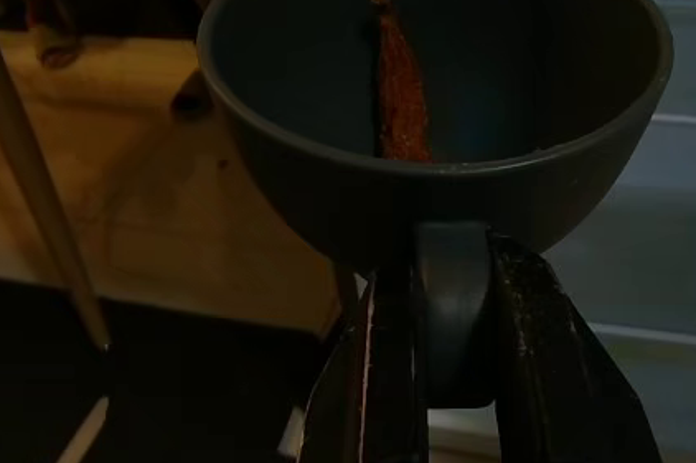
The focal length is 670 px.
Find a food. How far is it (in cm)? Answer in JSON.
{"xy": [401, 98], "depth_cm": 16.7}
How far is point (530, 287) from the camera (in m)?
0.088
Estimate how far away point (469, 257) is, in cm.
9.6
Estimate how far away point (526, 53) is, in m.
0.181
